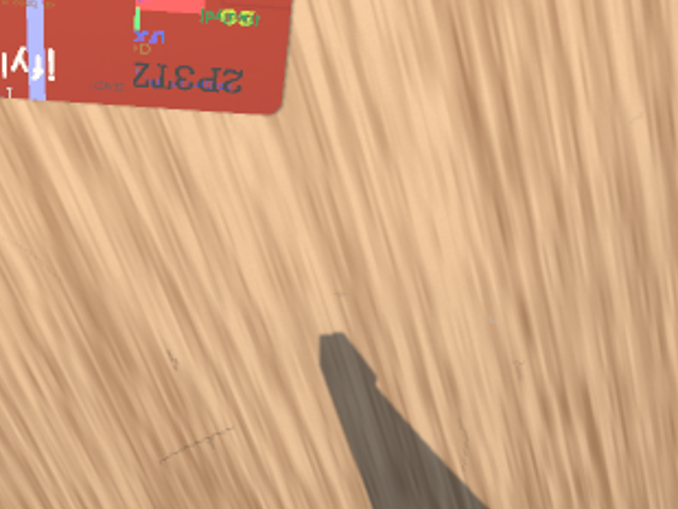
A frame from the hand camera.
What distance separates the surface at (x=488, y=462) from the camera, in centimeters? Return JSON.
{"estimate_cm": 29.6}
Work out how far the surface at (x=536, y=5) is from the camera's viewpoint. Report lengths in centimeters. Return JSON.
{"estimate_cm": 22.0}
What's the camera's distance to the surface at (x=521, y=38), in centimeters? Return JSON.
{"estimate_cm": 22.4}
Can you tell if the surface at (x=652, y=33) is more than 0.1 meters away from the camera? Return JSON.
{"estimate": true}
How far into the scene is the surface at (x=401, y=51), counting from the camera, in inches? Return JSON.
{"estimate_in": 8.8}
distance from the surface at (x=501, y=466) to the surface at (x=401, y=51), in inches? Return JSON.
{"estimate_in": 4.8}
